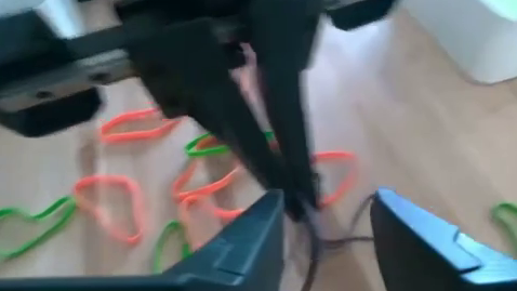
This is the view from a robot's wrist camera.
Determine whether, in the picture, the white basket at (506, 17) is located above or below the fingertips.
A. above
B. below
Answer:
A. above
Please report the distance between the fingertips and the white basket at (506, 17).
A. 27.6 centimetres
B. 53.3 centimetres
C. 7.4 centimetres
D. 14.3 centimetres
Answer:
A. 27.6 centimetres
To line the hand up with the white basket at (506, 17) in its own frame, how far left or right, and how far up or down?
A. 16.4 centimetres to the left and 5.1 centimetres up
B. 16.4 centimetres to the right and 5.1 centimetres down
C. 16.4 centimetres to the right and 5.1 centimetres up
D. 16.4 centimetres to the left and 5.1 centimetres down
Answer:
C. 16.4 centimetres to the right and 5.1 centimetres up
